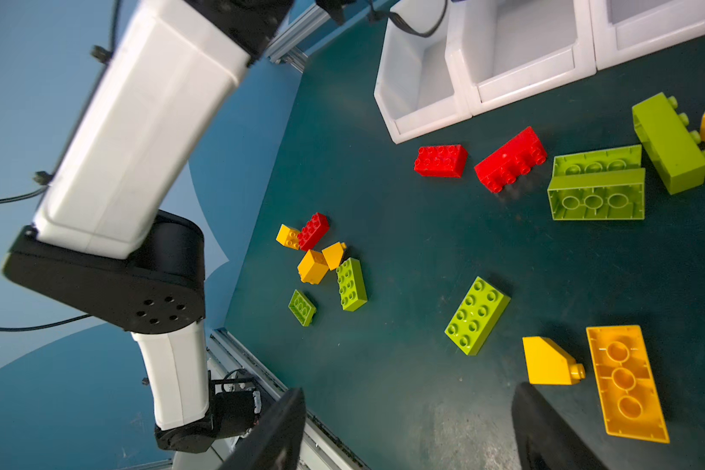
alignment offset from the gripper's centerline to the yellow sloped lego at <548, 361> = 11.0 cm to the right, 8.1 cm down
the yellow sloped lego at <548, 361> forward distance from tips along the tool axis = 9.7 cm
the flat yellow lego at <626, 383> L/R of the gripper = right
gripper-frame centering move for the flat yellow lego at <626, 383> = 15.0 cm to the right, 7.6 cm down
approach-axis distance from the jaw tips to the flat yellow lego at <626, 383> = 7.5 cm
